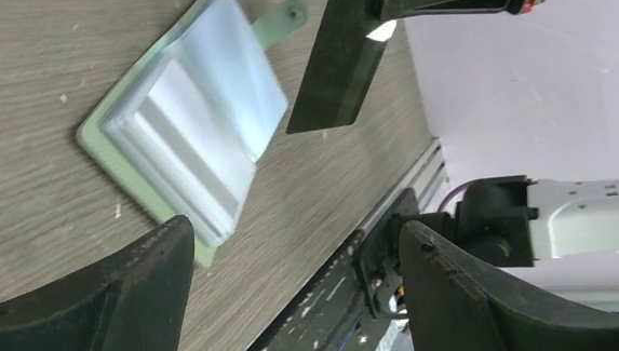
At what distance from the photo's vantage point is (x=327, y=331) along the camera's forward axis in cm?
38.2

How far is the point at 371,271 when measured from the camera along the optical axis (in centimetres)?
44.8

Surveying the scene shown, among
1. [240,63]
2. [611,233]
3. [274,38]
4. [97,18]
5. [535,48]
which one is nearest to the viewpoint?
[97,18]

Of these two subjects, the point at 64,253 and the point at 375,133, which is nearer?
the point at 64,253

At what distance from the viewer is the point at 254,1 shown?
355 millimetres

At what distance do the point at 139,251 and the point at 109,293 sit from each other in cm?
2.6

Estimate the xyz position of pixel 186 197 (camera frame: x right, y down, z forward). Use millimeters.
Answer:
(-64, 11, 244)

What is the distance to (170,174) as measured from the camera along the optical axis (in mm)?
236

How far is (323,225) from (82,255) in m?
0.225

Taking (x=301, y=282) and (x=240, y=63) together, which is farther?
(x=301, y=282)

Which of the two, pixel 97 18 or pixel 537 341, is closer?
pixel 537 341

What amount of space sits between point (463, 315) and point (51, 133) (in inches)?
7.32

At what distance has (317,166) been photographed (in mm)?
404

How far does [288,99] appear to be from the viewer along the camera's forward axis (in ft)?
1.250

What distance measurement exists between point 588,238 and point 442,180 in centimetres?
35.7

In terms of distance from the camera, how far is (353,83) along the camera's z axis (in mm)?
255

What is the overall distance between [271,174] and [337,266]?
11.8cm

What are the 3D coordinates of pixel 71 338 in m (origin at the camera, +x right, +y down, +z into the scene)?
(-0.036, 0.025, 0.070)

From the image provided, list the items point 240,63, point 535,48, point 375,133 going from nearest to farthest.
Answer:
point 240,63 < point 375,133 < point 535,48

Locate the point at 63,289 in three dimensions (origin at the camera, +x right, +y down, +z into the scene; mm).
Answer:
(-46, 21, 86)

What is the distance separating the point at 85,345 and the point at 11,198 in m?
0.137

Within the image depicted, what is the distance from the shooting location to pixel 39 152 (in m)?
0.194

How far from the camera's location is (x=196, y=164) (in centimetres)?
25.1
